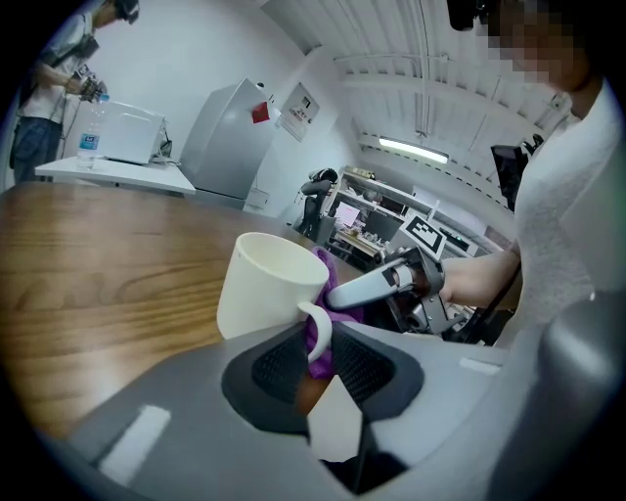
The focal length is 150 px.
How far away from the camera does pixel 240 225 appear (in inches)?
16.67

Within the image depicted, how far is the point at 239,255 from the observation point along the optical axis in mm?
96

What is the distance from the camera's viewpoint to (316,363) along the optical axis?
5.15 inches

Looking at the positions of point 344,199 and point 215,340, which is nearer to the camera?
point 215,340

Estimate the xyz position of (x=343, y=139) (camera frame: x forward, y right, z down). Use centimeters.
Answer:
(256.9, 55.8, -224.8)

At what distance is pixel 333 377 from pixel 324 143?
2871mm

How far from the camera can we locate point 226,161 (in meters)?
0.942

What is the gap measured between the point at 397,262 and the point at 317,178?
1359 millimetres

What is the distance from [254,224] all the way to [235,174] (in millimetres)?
911

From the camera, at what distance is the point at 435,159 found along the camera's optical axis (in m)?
1.829

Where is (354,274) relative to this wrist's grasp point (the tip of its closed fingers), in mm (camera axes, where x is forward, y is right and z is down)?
(407, 130, 36)

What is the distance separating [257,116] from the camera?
0.894 m

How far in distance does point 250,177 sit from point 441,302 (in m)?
1.517

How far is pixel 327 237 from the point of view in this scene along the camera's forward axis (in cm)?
137.7

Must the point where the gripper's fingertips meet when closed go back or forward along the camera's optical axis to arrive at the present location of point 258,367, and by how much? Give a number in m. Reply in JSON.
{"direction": "back", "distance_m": 0.050}

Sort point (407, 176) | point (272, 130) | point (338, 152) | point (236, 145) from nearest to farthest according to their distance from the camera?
point (236, 145) → point (272, 130) → point (338, 152) → point (407, 176)

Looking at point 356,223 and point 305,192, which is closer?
point 305,192

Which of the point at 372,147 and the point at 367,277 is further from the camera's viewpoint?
the point at 372,147

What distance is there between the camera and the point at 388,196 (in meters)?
2.963

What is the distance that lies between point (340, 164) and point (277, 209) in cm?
184.0

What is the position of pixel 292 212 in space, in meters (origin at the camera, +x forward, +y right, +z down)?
(2.485, -0.403, -0.639)

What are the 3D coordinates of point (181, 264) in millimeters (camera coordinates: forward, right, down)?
(168, -194, 21)

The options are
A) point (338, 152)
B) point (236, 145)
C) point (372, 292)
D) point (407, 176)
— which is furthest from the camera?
point (407, 176)

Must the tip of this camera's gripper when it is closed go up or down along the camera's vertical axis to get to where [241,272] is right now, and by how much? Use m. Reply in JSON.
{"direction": "up", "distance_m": 0.038}

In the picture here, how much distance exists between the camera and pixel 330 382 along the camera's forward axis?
0.132 metres

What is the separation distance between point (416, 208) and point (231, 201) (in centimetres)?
326.3

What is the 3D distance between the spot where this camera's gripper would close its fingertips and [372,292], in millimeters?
64
